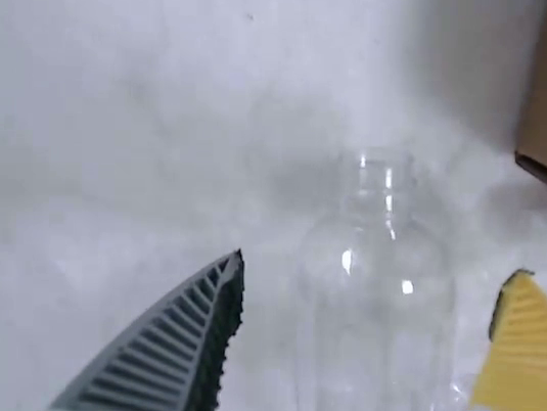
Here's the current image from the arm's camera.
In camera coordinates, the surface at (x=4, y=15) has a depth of 11.7 centimeters.
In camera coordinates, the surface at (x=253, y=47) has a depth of 11.8 centimeters.
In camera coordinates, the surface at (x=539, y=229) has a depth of 13.4 centimeters.
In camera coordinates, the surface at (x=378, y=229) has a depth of 13.5 centimeters.
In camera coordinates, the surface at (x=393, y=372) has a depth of 15.2 centimeters.
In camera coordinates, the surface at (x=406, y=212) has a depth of 13.3 centimeters.
